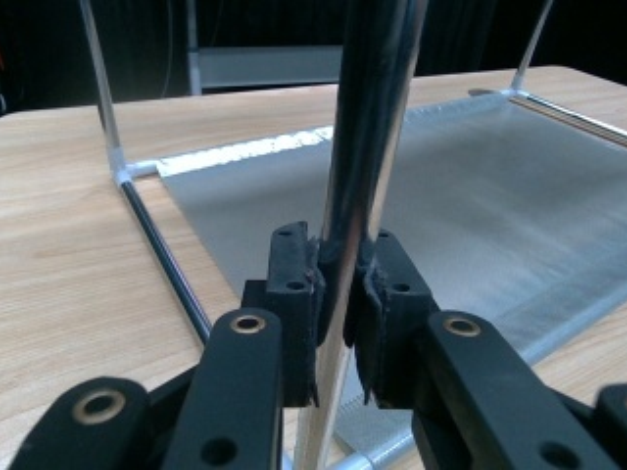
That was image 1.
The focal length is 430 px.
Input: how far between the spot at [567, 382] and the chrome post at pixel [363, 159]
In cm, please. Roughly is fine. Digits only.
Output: 19
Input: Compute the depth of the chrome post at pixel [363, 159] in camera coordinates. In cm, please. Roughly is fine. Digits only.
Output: 8
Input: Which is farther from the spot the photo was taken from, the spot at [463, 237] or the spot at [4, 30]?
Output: spot at [4, 30]
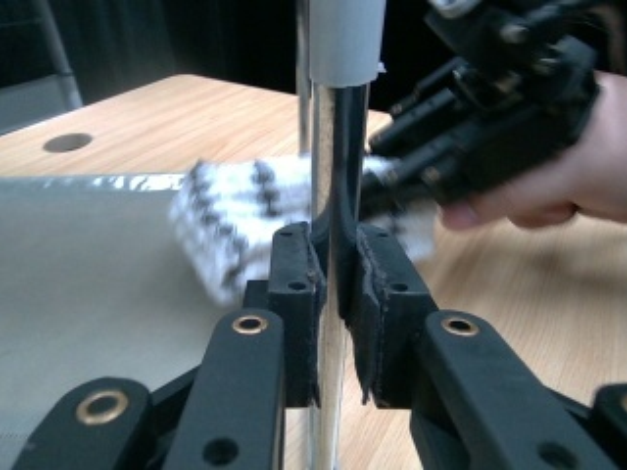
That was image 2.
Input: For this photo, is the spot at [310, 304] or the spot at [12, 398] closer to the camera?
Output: spot at [310, 304]
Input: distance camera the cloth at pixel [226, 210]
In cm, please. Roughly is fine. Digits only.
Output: 22
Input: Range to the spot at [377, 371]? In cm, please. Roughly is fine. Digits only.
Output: 8
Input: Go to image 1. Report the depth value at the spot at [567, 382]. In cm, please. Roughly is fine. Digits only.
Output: 21
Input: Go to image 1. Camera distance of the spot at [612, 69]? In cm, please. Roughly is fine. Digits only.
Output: 118
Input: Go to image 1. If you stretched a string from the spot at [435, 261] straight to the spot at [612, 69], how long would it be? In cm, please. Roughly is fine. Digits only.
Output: 124
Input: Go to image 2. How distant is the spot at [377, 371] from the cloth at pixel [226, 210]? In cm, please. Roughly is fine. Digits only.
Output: 15
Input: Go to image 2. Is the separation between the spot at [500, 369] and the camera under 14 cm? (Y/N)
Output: Y
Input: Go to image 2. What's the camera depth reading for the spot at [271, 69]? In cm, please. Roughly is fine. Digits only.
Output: 133
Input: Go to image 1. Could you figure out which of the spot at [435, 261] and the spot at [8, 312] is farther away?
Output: spot at [435, 261]
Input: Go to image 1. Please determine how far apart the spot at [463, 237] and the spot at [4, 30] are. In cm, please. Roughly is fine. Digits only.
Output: 179
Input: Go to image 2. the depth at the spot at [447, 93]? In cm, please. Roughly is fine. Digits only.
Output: 22
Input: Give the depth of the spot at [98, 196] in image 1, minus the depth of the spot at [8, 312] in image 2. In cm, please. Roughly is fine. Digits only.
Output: 5
